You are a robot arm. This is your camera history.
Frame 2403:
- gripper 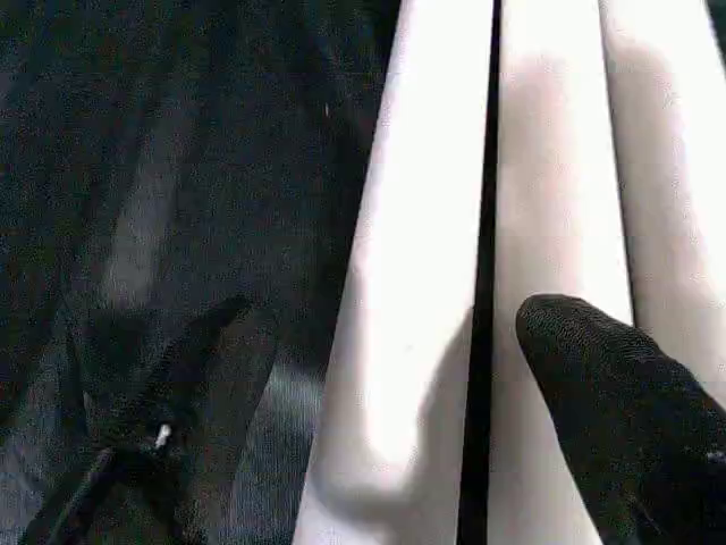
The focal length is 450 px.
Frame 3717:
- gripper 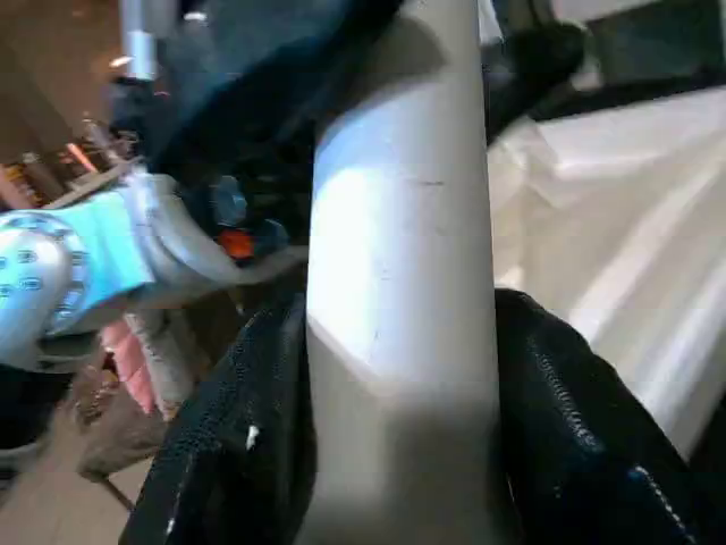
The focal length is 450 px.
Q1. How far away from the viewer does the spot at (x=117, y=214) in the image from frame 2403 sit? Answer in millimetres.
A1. 176 millimetres

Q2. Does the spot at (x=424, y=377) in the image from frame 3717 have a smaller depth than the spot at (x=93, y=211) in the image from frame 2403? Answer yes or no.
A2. Yes

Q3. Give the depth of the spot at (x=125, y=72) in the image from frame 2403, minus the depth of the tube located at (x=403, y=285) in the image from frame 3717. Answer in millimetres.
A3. 115 millimetres

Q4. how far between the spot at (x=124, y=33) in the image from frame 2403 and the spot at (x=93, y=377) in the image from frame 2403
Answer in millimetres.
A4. 154 millimetres

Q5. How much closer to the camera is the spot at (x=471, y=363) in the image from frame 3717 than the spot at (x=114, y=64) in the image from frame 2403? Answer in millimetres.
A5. 118 millimetres

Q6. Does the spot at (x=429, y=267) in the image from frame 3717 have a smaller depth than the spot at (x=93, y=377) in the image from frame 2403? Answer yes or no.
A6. Yes

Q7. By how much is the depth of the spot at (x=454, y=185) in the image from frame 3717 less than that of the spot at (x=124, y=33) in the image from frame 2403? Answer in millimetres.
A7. 116 millimetres

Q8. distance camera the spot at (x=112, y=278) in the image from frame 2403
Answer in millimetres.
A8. 168 millimetres

